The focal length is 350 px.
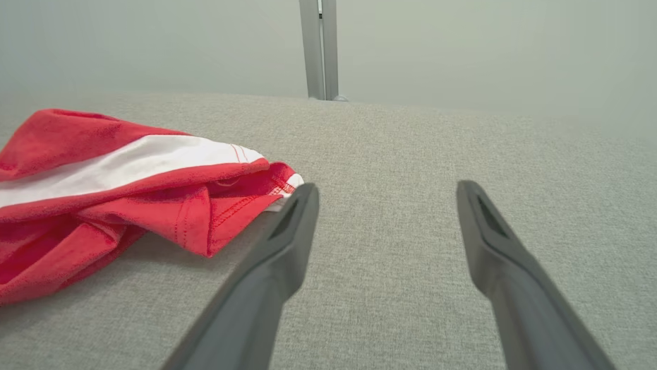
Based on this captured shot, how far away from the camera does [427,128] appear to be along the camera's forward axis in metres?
0.398

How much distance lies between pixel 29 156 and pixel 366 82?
649 millimetres

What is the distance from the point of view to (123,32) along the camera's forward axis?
82.8 centimetres

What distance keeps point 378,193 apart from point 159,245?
0.166 metres

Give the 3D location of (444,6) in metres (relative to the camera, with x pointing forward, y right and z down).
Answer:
(0.652, 0.231, -0.358)

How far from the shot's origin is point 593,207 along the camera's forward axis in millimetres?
272

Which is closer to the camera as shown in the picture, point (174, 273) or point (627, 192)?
point (174, 273)

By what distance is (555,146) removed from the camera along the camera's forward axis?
0.354 meters

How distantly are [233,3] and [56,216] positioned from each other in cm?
63.9

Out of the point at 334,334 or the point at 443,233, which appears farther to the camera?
the point at 443,233

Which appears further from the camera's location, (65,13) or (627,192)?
(65,13)

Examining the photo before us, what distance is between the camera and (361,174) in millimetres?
315

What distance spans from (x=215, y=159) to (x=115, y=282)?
9.9 centimetres

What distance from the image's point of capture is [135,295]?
0.232m

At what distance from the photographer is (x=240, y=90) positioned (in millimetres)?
850

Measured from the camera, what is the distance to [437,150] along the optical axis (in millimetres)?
347

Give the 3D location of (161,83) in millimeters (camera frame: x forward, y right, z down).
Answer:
(881, -402, -246)

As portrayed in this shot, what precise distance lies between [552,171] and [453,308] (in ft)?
0.646

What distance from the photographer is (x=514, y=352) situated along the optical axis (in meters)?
0.065

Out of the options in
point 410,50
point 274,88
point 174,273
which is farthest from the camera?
point 274,88

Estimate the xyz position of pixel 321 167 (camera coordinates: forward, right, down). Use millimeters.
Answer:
(326, -6, -16)

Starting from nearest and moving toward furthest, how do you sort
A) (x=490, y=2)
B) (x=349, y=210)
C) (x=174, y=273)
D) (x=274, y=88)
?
(x=174, y=273) → (x=349, y=210) → (x=490, y=2) → (x=274, y=88)

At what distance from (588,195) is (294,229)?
30.9 cm
